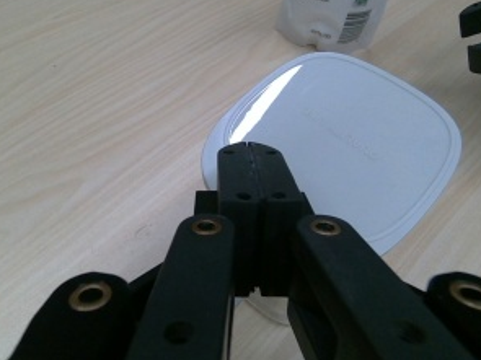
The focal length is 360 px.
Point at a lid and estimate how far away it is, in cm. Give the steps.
Pixel: (366, 137)
Edge pixels: (235, 105), (444, 185)
Apparent size = sqrt((444 - 235)**2 + (185 - 105)**2) = 224 px
Physical size ~ 7.8 cm
Depth = focal length * physical size / apparent size = 360 * 7.8 / 224 = 12.5 cm
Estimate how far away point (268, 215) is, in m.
0.084
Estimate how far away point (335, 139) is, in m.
0.124
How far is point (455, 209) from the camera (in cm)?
25.1
